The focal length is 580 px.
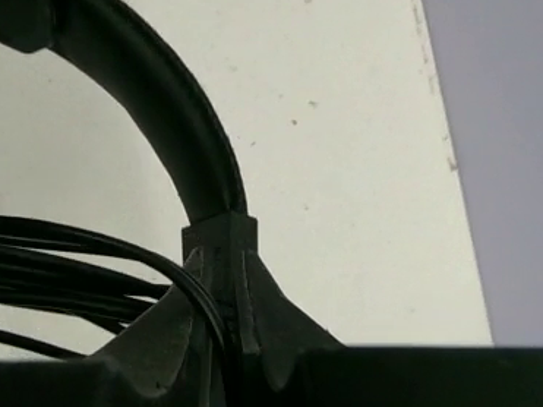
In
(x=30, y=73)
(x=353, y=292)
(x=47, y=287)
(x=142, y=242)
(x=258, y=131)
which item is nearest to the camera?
(x=47, y=287)

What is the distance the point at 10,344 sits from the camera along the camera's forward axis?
0.33 meters

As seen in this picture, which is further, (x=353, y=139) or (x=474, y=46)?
(x=474, y=46)

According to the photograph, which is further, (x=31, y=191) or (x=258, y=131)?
(x=258, y=131)

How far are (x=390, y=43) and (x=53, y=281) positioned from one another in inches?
18.56

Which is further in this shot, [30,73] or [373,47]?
[373,47]

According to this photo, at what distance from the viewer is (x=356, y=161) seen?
1.708 feet

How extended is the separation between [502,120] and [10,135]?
44.8 cm

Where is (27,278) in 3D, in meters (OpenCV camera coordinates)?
(-0.066, 0.020, 0.151)

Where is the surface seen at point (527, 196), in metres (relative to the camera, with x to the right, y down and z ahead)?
(0.246, -0.007, 0.572)

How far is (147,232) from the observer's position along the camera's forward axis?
388 mm

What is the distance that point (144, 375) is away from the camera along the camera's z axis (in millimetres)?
72

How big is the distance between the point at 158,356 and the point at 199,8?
0.38m

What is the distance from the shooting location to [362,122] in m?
0.53

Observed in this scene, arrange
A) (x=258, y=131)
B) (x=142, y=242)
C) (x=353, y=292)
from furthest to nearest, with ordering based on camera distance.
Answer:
(x=353, y=292), (x=258, y=131), (x=142, y=242)

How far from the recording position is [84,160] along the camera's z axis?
0.36 metres

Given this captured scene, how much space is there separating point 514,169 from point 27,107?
45.1 cm

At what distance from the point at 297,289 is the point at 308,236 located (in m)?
0.04

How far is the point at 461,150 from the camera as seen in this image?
60.9 centimetres

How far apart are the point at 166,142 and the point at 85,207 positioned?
0.21 meters

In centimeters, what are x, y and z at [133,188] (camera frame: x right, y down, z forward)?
(-9.3, -1.0, 38.3)

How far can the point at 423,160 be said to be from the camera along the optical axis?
58.3 cm

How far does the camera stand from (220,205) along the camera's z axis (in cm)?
16.9
